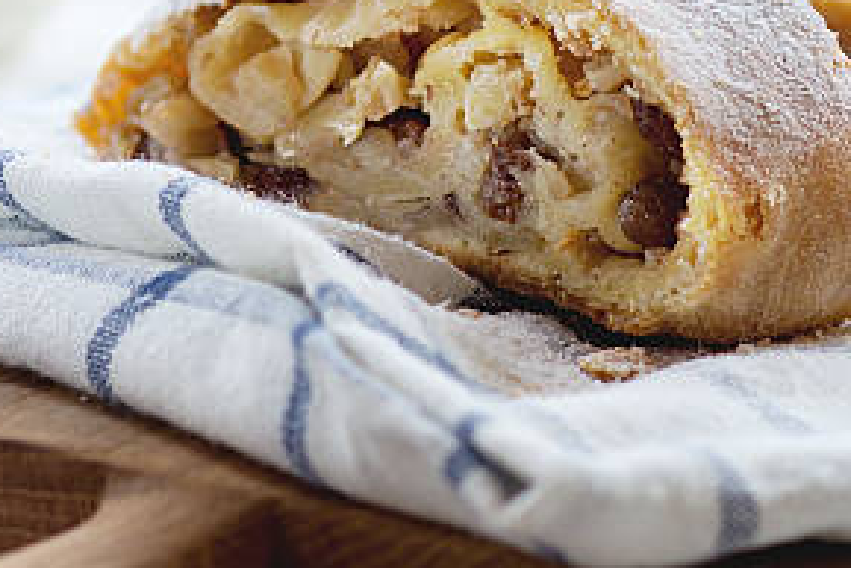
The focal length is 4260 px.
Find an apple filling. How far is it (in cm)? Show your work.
Position in the image: (434, 119)
Opposite edges: (186, 66), (681, 178)
Span in pixels = sqrt((681 - 186)^2 + (178 - 66)^2) = 508 px
Physical span: about 6.4 cm
Distance = focal length * physical span / span in pixels = 4260 * 6.4 / 508 = 53.7 cm
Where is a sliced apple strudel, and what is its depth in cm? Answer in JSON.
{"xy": [540, 119], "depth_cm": 53.0}
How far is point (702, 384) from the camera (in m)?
0.495
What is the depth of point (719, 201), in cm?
50.9
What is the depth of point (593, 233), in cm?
52.7
